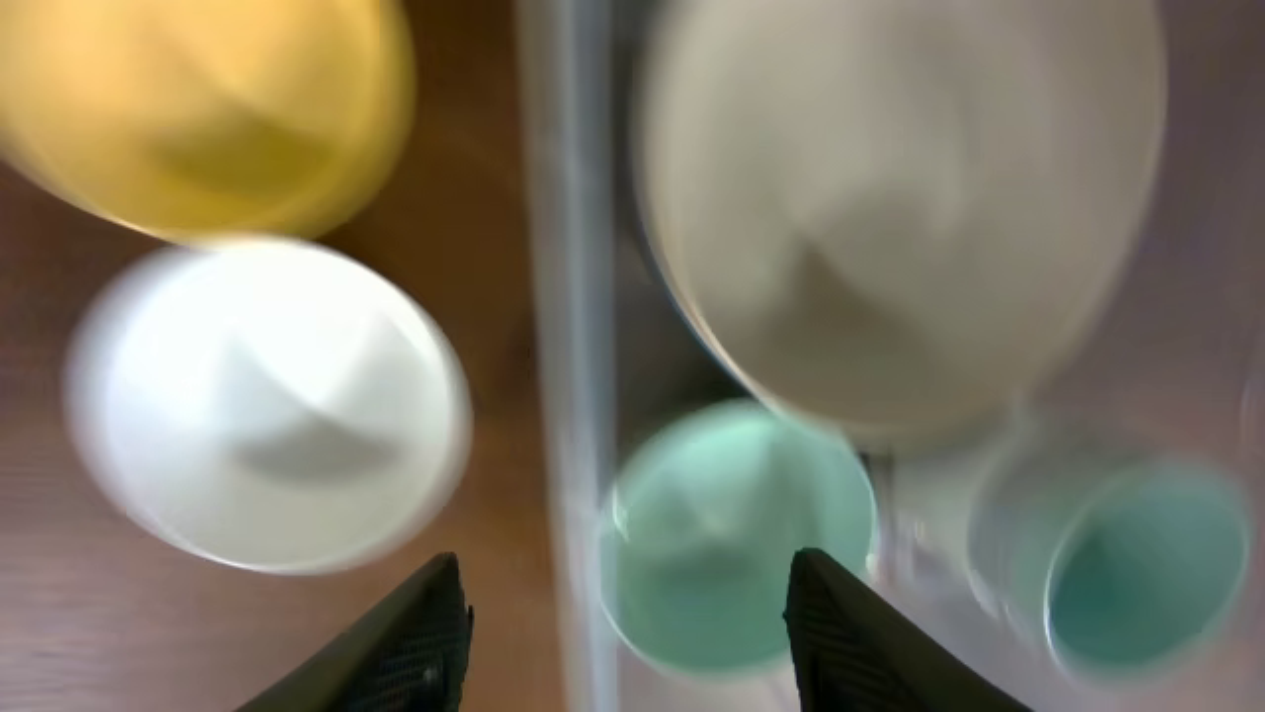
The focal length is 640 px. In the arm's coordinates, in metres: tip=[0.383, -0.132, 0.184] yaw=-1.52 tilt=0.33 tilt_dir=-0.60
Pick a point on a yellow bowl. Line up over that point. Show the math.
Yellow bowl: at (208, 115)
Where the gripper would land: (544, 348)
Error right in the picture ≈ -0.122 m
Error up in the picture ≈ 0.092 m
Picture right, in the arm's axes = (cos(yaw), sin(yaw)) = (cos(-1.52), sin(-1.52)) = (0.051, -0.999)
Picture up, in the arm's axes = (-sin(yaw), cos(yaw)) = (0.999, 0.051)
Move = error right · picture right + error up · picture up = -0.122 · (0.051, -0.999) + 0.092 · (0.999, 0.051) = (0.086, 0.127) m
New position = tip + move = (0.383, -0.132) + (0.086, 0.127) = (0.469, -0.005) m
Length of the move = √(0.086² + 0.127²) = 0.153 m
Already lined up (within 0.02 m)? 0.153 ≥ 0.02, so no
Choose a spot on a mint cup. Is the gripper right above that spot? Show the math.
Mint cup: at (740, 491)
Where the gripper would land: (544, 348)
Error right in the picture ≈ 0.093 m
Error up in the picture ≈ -0.071 m
Picture right, in the arm's axes = (cos(yaw), sin(yaw)) = (cos(-1.52), sin(-1.52)) = (0.051, -0.999)
Picture up, in the arm's axes = (-sin(yaw), cos(yaw)) = (0.999, 0.051)
Move = error right · picture right + error up · picture up = 0.093 · (0.051, -0.999) + (-0.071) · (0.999, 0.051) = (-0.066, -0.097) m
New position = tip + move = (0.383, -0.132) + (-0.066, -0.097) = (0.317, -0.229) m
Length of the move = √((-0.066)² + (-0.097)²) = 0.117 m
Lined up (within 0.02 m)? 0.117 ≥ 0.02, so no
